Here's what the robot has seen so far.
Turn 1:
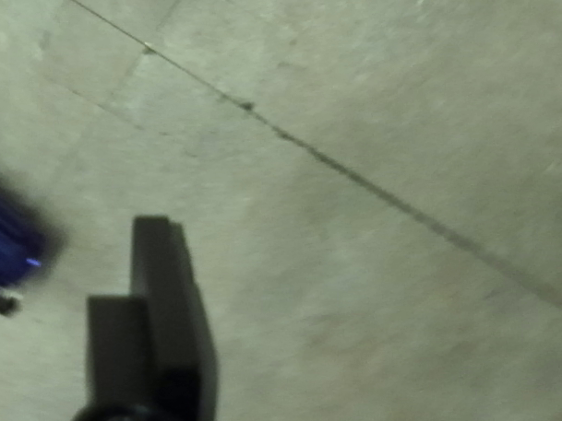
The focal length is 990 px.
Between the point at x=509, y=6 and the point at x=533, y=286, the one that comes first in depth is the point at x=509, y=6.
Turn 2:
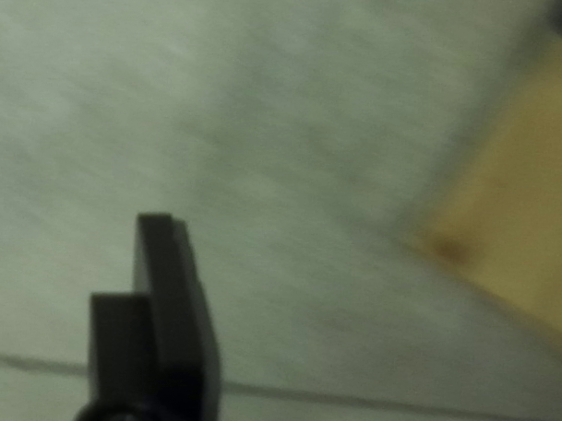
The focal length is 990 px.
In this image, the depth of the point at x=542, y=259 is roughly 11 inches.
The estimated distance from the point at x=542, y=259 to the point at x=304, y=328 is 3 inches.
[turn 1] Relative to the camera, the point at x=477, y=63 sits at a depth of 13 inches.
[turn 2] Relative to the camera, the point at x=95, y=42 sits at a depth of 10 inches.
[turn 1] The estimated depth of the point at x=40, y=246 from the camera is 12 inches.
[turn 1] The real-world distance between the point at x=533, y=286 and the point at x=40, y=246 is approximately 7 inches.
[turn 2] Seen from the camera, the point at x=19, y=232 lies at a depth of 10 inches.
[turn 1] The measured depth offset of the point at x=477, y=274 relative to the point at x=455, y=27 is 2 inches.
